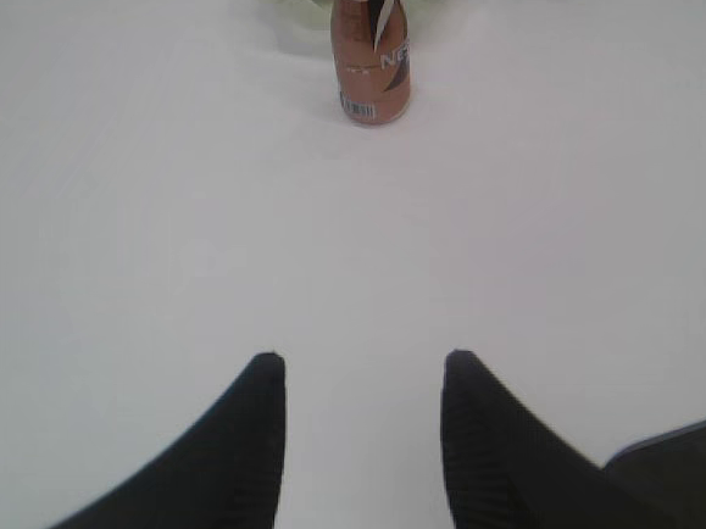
Need to know the nearer one: the spot at pixel (96, 234) or the spot at pixel (440, 384).
the spot at pixel (440, 384)

Estimate depth: the coffee bottle at pixel (372, 56).
42.6 centimeters

Can you tell me which is farther away, the spot at pixel (405, 463) or the spot at pixel (522, 249)?
the spot at pixel (522, 249)

Determine the distance from the coffee bottle at pixel (372, 56) to the spot at pixel (552, 294).
20.7 centimeters

Which is closer to where the photo was taken from, the spot at pixel (552, 294) or the spot at pixel (657, 117)?
the spot at pixel (552, 294)

